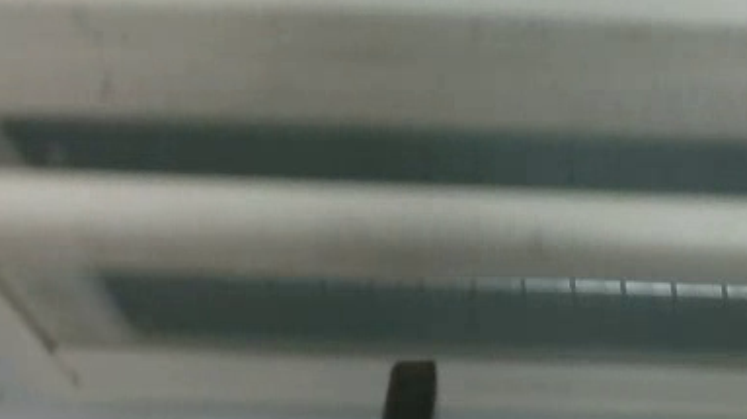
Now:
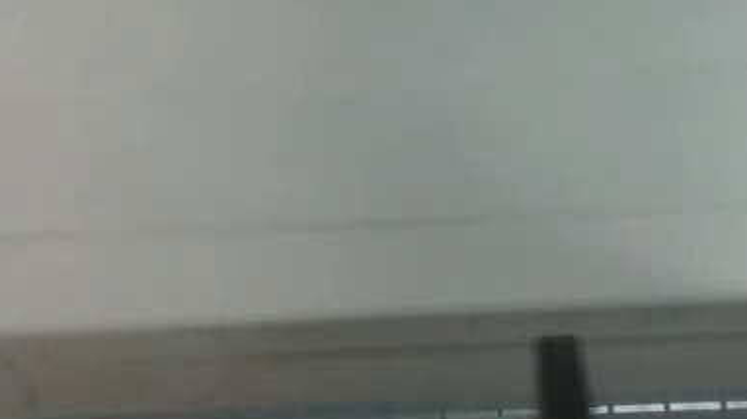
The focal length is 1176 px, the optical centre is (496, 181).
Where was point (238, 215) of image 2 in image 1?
out of view
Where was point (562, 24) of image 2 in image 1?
out of view
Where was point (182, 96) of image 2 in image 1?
out of view
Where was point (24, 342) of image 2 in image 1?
[116, 15]
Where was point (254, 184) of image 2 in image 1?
out of view
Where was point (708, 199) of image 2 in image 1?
out of view
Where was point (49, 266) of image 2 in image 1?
out of view
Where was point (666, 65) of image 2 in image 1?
out of view
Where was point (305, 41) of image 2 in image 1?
out of view
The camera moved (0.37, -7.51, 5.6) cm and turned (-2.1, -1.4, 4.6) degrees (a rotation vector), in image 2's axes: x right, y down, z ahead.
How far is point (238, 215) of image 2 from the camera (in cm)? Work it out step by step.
Match in image 1: out of view, so can't triangulate
Estimated depth ≈ 23.6 cm
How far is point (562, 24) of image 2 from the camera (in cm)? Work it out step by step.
Match in image 1: out of view, so can't triangulate
Estimated depth ≈ 25.1 cm
